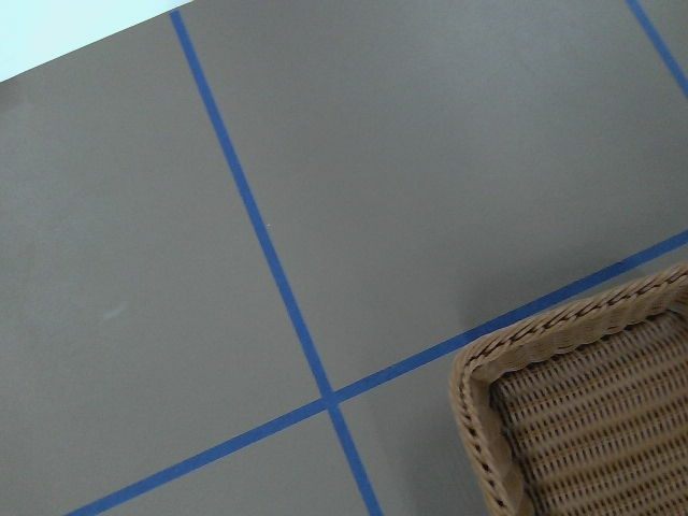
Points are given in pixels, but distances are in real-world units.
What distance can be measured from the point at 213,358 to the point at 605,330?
324 mm

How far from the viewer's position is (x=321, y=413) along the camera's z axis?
41.8cm

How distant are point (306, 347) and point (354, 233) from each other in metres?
0.110

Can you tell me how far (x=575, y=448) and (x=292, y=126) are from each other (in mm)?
369

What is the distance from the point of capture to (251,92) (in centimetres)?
48.4

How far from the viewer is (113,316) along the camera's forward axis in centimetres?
43.8

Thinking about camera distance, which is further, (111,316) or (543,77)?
(543,77)

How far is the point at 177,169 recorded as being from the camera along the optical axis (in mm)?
468

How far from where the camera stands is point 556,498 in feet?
1.256

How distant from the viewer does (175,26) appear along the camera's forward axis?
1.643 feet

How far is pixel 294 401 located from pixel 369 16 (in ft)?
1.241

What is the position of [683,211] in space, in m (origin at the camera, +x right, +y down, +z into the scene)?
(0.309, -0.045, 0.453)

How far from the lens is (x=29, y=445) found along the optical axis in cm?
41.5

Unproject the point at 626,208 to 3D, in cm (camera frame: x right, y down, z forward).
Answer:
(25.7, -4.8, 45.4)

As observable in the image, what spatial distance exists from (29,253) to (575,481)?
50.2 centimetres

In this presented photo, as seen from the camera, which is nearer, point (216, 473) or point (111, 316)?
point (216, 473)

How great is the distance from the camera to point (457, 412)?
36.6cm

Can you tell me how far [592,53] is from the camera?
489 mm

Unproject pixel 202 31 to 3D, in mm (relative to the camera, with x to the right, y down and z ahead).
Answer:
(-142, -229, 499)

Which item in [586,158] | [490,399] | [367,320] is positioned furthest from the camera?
[586,158]

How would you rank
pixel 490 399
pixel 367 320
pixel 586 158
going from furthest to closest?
1. pixel 586 158
2. pixel 367 320
3. pixel 490 399

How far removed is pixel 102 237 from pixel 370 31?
0.324 metres

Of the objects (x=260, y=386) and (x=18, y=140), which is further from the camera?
(x=18, y=140)
